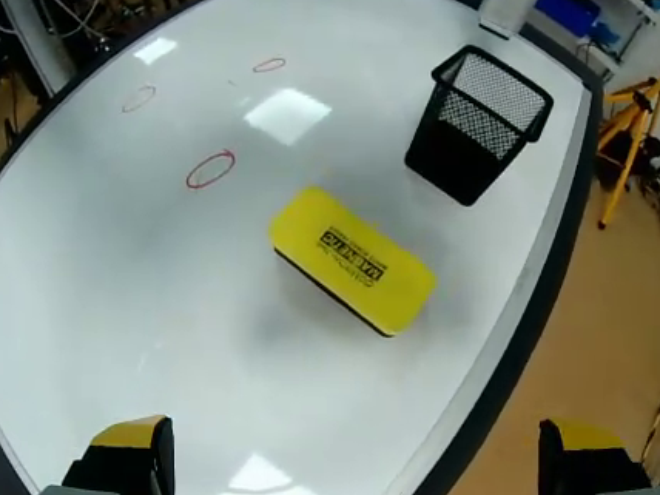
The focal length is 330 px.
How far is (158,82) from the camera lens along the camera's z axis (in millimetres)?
308

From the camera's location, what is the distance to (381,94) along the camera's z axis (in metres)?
0.303

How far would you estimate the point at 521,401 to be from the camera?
2.955 feet

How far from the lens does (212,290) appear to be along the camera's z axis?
22.0cm

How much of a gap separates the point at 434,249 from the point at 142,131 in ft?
0.981

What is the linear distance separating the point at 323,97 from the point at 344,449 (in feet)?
0.987

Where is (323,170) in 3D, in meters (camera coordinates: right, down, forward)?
(-0.006, -0.063, 0.262)

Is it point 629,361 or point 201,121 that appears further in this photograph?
point 629,361

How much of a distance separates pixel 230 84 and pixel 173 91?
0.067m

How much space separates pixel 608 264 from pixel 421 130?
5.015ft

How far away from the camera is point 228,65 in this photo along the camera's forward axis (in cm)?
31.7

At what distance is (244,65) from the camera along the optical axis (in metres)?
0.317

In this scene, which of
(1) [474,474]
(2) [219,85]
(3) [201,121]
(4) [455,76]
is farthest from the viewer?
(1) [474,474]

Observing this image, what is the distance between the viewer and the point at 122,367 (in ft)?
0.635

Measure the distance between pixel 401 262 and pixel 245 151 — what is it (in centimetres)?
16.3

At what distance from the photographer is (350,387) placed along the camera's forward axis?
19.8 cm

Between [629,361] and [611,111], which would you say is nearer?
[629,361]

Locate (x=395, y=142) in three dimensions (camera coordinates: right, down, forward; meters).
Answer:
(0.057, -0.095, 0.278)

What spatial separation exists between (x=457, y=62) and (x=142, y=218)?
270mm

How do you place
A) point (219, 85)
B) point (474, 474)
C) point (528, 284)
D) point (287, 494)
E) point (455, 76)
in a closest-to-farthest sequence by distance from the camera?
point (287, 494), point (455, 76), point (528, 284), point (219, 85), point (474, 474)

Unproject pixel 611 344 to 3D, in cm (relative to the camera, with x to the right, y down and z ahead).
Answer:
(122.9, 39.0, 97.8)

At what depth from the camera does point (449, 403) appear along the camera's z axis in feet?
0.640

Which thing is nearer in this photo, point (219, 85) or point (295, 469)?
point (295, 469)
